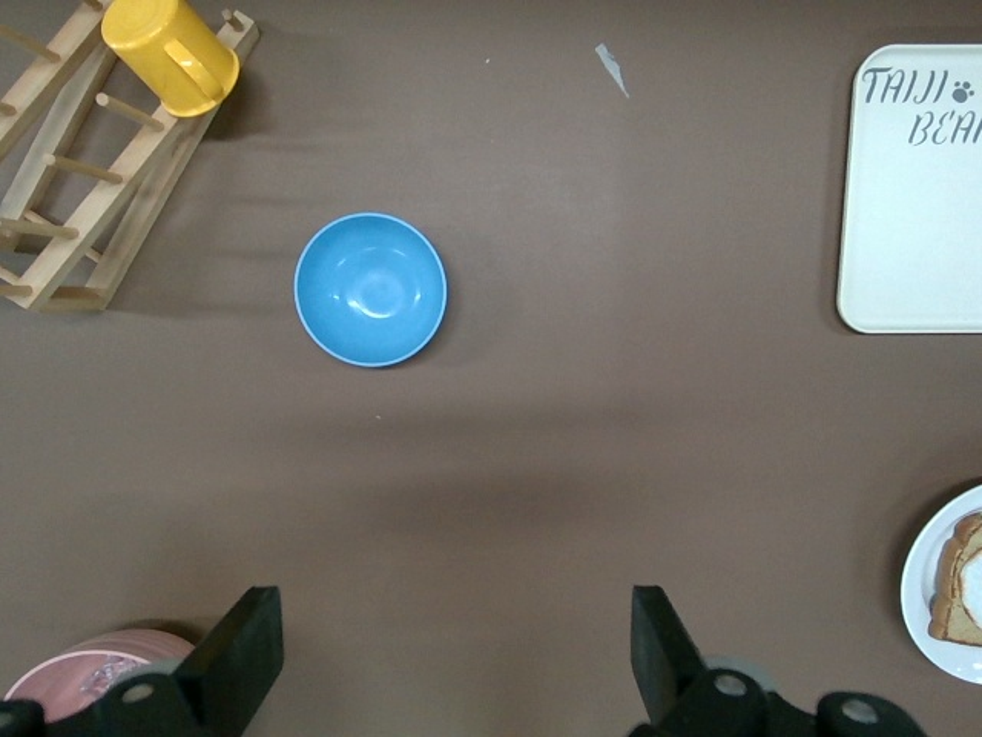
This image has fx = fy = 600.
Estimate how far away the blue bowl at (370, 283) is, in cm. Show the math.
Real span ≈ 13.5 cm
Opposite edges: (370, 214), (370, 366)
Apparent span = 366 - 214 = 152 px
Depth = focal length × real span / apparent span = 600 × 13.5 / 152 = 53.3 cm
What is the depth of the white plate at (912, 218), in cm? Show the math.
Real span ≈ 26.6 cm
Opposite edges: (909, 45), (909, 332)
Apparent span = 332 - 45 = 287 px
Depth = focal length × real span / apparent span = 600 × 26.6 / 287 = 55.6 cm
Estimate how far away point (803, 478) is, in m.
0.604
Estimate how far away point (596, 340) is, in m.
0.582
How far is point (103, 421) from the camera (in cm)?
58.7
